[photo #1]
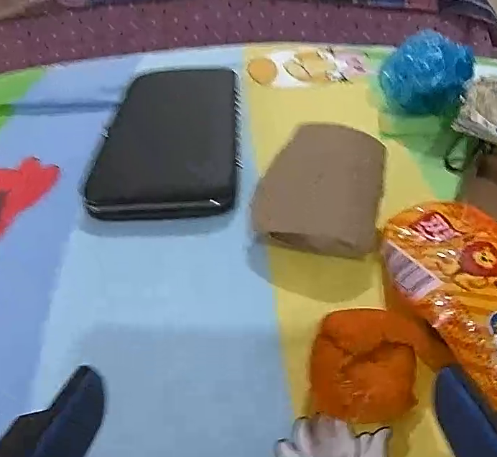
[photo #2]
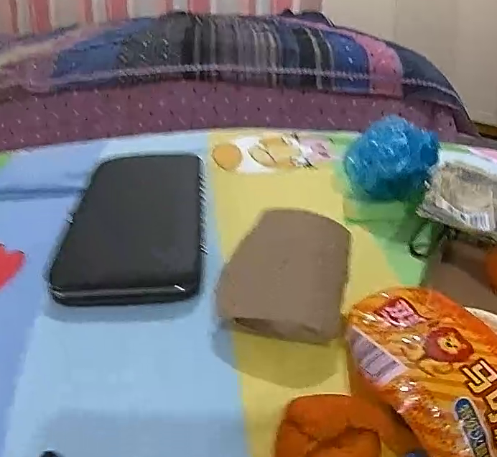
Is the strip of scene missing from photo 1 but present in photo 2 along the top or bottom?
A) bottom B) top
B) top
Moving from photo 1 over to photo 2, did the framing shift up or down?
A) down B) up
B) up
